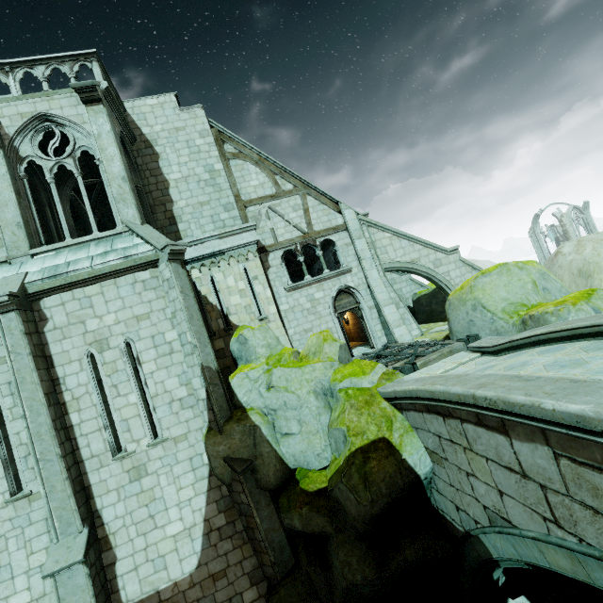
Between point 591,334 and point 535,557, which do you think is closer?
point 535,557

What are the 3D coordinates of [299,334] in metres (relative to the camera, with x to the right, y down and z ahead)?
(-0.11, 1.53, 13.84)

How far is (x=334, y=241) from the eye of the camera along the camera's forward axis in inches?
579

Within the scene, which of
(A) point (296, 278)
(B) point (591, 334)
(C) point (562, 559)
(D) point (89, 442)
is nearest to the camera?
(C) point (562, 559)

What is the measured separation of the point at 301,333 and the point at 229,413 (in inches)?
226

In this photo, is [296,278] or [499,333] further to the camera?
[296,278]

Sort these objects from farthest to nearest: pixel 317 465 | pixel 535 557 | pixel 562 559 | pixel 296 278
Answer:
pixel 296 278
pixel 317 465
pixel 535 557
pixel 562 559

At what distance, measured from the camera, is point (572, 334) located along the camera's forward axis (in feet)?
18.6

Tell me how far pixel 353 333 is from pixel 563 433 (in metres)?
16.7

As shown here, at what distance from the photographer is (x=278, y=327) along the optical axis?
12734 millimetres

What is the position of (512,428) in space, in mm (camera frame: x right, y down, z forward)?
(2636, 1586, 3773)

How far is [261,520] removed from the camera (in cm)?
809

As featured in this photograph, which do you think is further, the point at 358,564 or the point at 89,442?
the point at 89,442

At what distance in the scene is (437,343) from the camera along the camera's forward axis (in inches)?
424

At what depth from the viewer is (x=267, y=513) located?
8305 millimetres

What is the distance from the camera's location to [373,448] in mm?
6254

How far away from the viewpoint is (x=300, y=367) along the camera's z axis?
27.1 ft

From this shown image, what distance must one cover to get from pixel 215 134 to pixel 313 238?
6.74 meters

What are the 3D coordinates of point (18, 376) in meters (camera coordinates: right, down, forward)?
(-7.15, 1.89, 7.61)

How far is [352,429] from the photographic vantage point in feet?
22.0

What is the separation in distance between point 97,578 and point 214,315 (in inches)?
318

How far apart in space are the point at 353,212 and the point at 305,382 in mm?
9844

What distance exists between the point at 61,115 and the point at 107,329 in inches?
293
